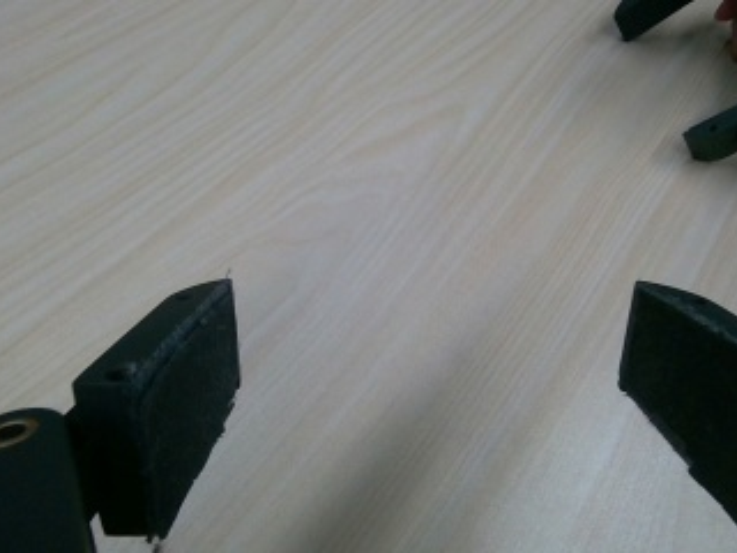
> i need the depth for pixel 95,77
10 inches.
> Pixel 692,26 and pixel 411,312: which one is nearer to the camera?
Pixel 411,312.
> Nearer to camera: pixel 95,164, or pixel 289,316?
Pixel 289,316.
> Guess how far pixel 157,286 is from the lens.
8 inches.
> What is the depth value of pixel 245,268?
8 inches.
